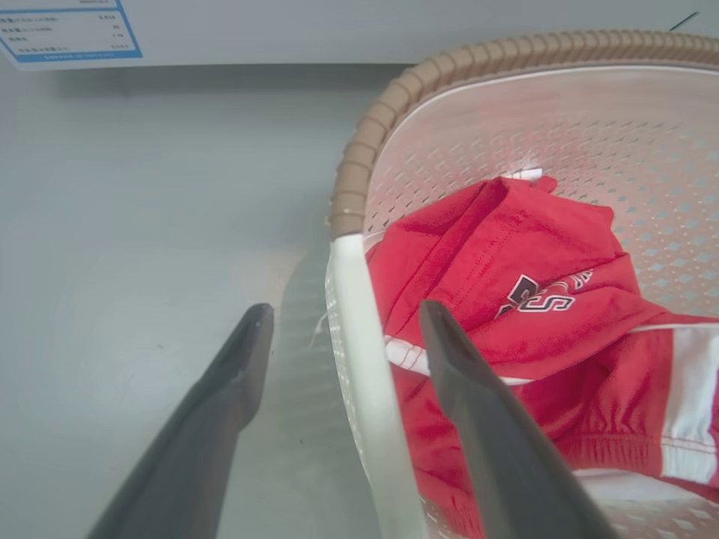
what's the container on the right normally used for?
It's a laundry-style basket, normally used for holding and carrying clothes.

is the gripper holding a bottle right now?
No, there's no bottle between the gripper fingers.

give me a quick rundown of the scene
A pale perforated basket with a brown wrapped rim sits on a plain grey surface, with red and white fabric inside. Two dark gripper fingers reach in from the bottom, one on each side of the basket's edge. A white surface with a blue-and-white label runs along the top.

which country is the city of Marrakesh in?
Marrakesh is in Morocco.

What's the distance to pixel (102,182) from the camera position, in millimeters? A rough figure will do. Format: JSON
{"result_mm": 232}

